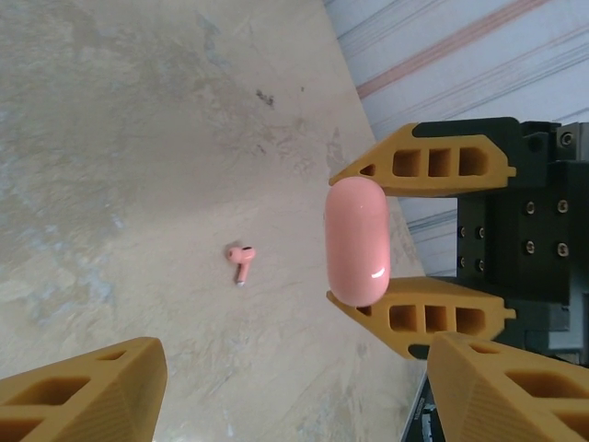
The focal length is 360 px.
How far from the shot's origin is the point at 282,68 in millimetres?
461

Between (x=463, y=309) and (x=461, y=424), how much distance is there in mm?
72

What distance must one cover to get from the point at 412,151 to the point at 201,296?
18.5 centimetres

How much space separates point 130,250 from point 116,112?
97mm

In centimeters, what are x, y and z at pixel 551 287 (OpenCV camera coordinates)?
(9.9, 2.6, 13.4)

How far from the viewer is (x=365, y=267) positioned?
0.112 metres

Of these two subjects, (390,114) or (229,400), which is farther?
(390,114)

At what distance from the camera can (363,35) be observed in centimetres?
70.7

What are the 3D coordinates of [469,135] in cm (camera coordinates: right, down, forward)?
(6.7, -3.1, 13.3)

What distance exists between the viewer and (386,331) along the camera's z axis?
0.139 m

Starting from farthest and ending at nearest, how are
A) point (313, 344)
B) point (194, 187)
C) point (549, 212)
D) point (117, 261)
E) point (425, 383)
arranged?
point (425, 383) > point (313, 344) > point (194, 187) > point (117, 261) > point (549, 212)

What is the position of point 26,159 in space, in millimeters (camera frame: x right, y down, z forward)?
(-145, -32, 194)

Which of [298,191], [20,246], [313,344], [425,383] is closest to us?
[20,246]

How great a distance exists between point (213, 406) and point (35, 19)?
0.895 feet

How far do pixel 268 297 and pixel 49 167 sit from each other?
192 millimetres

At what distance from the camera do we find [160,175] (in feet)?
0.859

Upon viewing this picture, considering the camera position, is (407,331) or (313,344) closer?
(407,331)

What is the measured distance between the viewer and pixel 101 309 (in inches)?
7.98

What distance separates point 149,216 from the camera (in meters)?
0.245

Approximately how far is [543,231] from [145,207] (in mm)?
224

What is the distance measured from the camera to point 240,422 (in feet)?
0.839

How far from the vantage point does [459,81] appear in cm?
64.4
